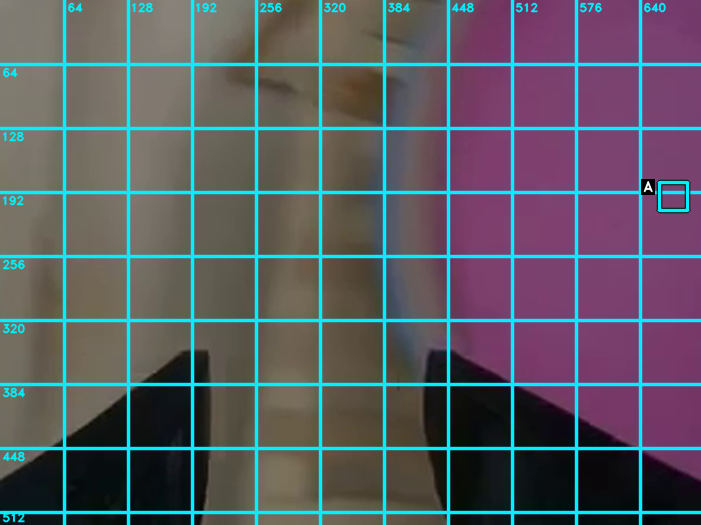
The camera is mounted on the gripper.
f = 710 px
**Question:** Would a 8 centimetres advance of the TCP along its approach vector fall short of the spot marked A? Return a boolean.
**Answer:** True

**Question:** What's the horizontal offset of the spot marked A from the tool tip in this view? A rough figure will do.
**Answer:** 11 centimetres to the right.

